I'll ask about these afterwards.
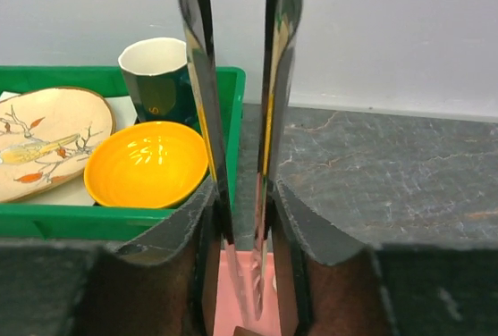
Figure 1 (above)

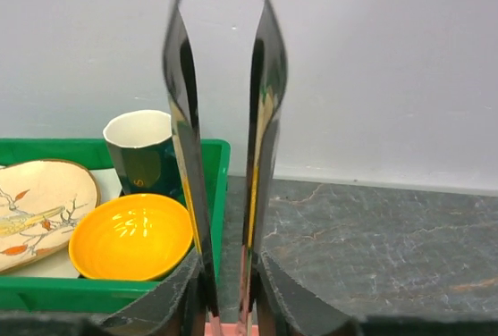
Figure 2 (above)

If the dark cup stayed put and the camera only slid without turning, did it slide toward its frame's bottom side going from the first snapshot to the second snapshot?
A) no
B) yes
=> A
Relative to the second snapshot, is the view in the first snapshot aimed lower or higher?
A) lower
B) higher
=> A
